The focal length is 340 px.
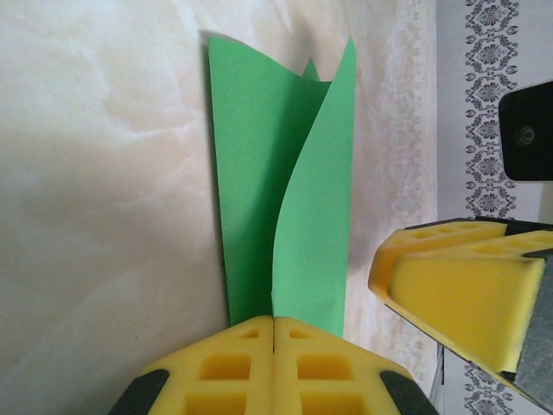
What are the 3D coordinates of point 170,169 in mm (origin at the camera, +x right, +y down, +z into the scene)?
(-23, -10, 80)

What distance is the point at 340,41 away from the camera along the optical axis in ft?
0.565

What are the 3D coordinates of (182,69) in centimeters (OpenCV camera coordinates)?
(-2.1, -3.4, 8.3)

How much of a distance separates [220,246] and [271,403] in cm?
4.7

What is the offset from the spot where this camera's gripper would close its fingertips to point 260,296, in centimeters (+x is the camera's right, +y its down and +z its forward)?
(-0.4, -0.8, 0.8)

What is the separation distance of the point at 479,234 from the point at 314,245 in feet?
0.237

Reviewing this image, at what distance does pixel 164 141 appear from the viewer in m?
0.078

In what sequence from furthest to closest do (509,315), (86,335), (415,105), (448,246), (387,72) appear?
1. (415,105)
2. (387,72)
3. (448,246)
4. (509,315)
5. (86,335)

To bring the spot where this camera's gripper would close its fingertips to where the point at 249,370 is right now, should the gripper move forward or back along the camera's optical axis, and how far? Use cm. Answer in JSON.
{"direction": "back", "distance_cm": 2.1}

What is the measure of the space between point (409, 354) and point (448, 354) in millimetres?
341

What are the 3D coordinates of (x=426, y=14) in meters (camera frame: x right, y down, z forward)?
(0.194, -0.245, 0.420)

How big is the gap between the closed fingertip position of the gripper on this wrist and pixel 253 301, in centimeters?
1.2

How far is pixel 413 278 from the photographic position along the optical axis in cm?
10.8

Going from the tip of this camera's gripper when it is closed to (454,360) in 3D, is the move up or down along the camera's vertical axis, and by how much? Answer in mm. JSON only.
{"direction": "down", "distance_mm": 232}

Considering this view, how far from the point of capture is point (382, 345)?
246 millimetres

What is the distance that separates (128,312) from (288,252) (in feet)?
0.158

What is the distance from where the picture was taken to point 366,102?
0.687 feet

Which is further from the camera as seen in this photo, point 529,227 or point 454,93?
point 454,93

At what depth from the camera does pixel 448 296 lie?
0.335ft

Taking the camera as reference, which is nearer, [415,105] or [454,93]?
[415,105]

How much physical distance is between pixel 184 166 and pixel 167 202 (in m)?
0.010

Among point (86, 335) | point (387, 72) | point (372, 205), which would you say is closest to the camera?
point (86, 335)

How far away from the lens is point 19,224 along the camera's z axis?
0.054 meters

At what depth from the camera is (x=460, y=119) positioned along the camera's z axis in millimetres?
563

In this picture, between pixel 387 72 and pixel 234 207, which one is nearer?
pixel 234 207

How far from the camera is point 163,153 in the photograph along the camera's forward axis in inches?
3.06

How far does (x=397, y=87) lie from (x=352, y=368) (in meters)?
0.267
